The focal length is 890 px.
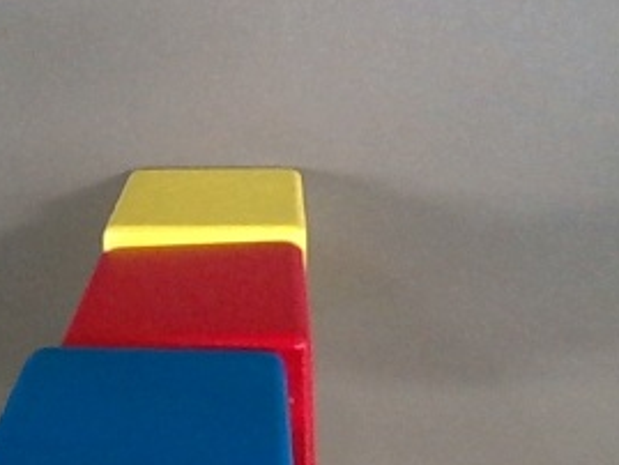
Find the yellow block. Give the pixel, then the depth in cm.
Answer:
(208, 208), 22.7 cm

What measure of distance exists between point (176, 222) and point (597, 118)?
4.84 inches

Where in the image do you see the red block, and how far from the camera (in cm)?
[203, 305], 18.6 cm

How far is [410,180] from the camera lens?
10.38 inches

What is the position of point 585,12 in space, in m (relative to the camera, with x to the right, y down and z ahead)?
(0.072, -0.058, 0.248)

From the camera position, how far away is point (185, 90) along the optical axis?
0.820 ft

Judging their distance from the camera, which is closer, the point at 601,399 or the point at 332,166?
the point at 332,166

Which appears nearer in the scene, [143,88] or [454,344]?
[143,88]

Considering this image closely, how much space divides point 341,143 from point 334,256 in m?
0.035

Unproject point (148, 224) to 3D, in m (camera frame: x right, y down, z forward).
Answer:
(-0.040, -0.002, 0.215)

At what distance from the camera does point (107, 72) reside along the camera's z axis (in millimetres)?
247

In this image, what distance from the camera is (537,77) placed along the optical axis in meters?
0.254

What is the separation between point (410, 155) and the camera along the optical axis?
261 millimetres

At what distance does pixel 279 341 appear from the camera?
174mm

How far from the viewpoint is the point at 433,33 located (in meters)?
0.249

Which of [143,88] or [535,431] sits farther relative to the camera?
[535,431]

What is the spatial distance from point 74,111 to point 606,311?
170mm

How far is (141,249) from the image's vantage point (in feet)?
0.687

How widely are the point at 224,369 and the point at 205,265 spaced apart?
0.043 metres
